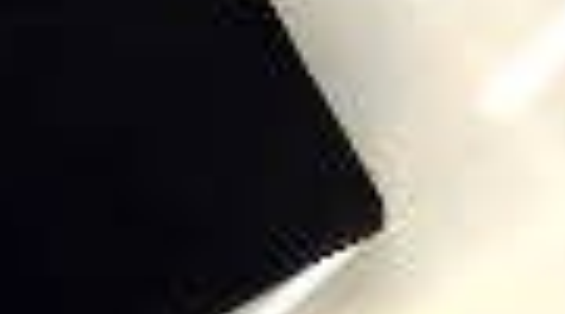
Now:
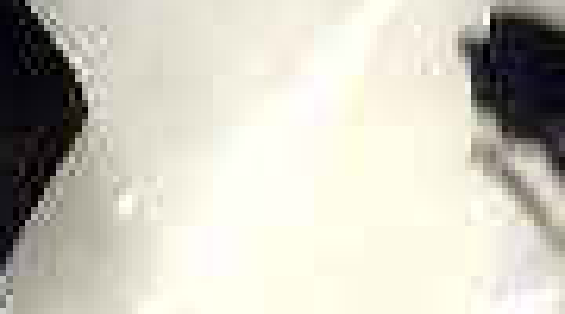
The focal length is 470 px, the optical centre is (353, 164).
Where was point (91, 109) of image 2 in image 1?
[387, 226]
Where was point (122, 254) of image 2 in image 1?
[365, 307]
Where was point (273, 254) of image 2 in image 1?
[475, 310]
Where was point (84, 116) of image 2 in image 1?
[382, 228]
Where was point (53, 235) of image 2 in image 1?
[303, 291]
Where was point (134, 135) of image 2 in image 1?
[413, 243]
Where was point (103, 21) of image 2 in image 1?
[417, 188]
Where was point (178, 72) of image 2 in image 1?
[455, 220]
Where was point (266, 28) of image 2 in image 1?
[507, 212]
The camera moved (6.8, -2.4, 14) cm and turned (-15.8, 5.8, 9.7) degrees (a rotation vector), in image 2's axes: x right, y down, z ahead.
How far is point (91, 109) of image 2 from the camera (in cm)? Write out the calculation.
In image 1: (387, 226)
Lens distortion: too large to triangulate
Depth by eye ≈ 12.5 cm
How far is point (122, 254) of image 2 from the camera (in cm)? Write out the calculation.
In image 1: (365, 307)
Lens distortion: too large to triangulate
Depth by eye ≈ 15.4 cm
